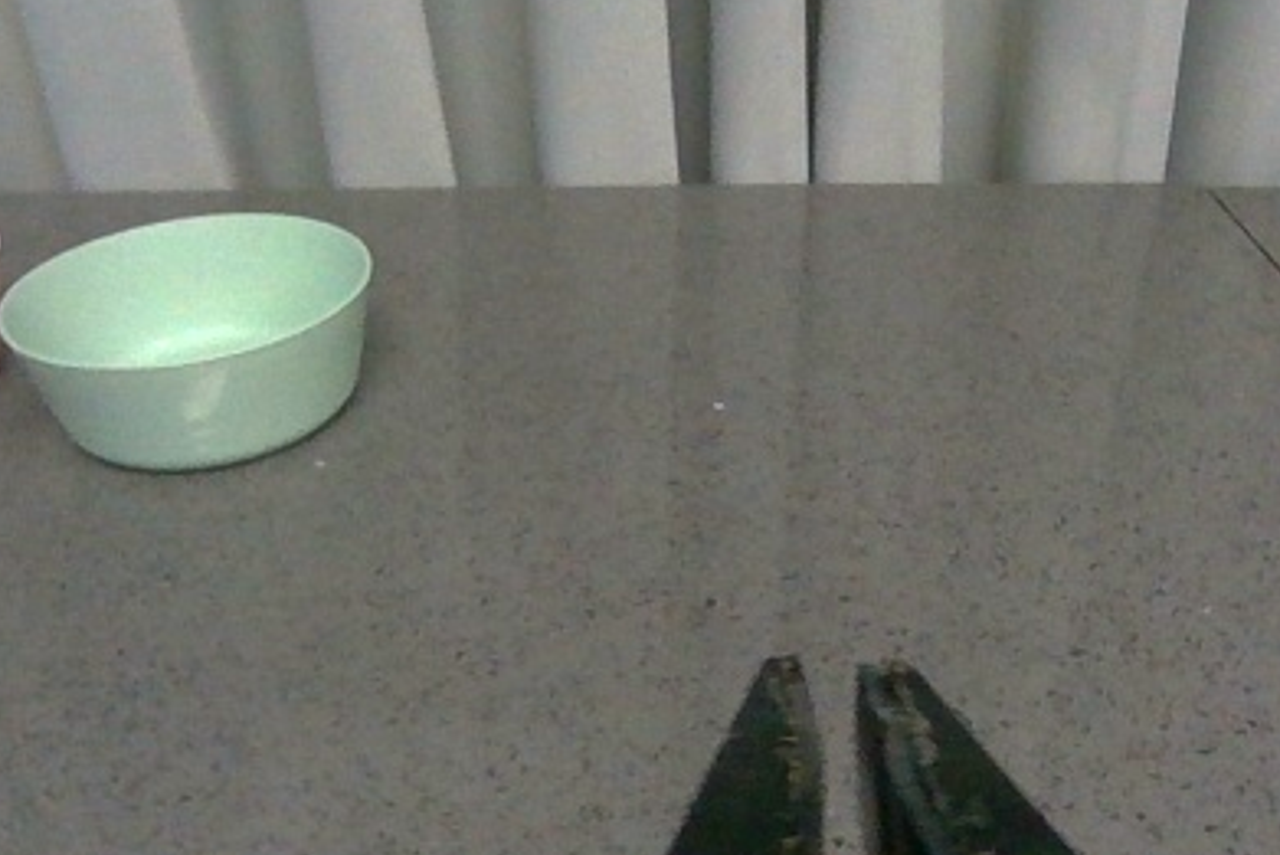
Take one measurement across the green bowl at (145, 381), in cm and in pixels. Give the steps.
Physical size ≈ 9.8 cm
Edge pixels: (34, 375), (365, 309)
Size in the image = √((365 − 34)² + (375 − 309)²) = 338 px
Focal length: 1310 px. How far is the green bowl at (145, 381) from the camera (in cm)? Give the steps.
Distance from the camera = focal length × physical size / size in the image = 1310 × 9.8 / 338 = 38.0 cm
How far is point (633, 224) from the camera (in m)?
0.579
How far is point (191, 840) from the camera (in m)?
0.282
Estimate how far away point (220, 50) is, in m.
0.610
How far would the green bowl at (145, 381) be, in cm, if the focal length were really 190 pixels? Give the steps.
Distance from the camera = focal length × physical size / size in the image = 190 × 9.8 / 338 = 5.5 cm
